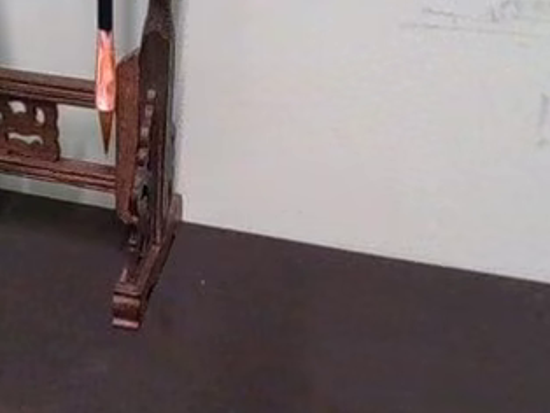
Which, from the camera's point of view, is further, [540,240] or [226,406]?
[540,240]

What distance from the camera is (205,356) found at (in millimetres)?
331

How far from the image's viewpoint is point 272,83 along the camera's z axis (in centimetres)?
37.2

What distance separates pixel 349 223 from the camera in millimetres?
410

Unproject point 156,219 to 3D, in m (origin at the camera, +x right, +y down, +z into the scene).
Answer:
(-0.062, 0.007, 0.356)

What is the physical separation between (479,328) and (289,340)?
0.339 ft

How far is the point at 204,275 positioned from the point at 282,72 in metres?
0.118

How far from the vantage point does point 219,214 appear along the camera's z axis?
41.9cm

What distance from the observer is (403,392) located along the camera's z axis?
32.6 cm

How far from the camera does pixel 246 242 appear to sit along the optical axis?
1.360 ft

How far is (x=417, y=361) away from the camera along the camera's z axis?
0.346m

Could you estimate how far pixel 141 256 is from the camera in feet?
1.130

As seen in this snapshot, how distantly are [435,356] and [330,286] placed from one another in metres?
0.070

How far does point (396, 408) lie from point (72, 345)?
0.156 m

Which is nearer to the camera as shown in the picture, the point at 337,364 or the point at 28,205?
the point at 337,364

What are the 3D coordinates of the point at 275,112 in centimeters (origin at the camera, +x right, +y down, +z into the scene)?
(0.0, -5.1, 38.1)

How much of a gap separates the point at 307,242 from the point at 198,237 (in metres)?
0.066

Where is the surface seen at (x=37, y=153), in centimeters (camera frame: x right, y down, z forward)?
(-12.4, -2.8, 35.2)

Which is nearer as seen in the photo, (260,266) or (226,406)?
(226,406)

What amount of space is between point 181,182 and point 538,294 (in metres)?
0.215

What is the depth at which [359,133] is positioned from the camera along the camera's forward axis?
0.381 m
